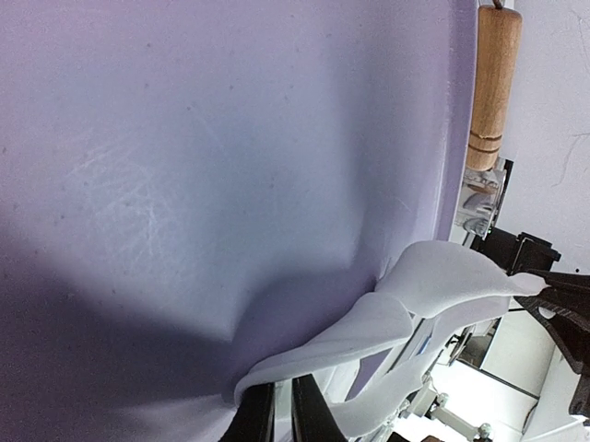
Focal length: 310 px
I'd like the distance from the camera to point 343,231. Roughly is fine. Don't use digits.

ten centimetres

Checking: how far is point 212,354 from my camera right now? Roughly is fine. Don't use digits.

seven centimetres

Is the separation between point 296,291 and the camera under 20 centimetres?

yes

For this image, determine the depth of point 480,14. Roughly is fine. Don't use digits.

thirteen centimetres

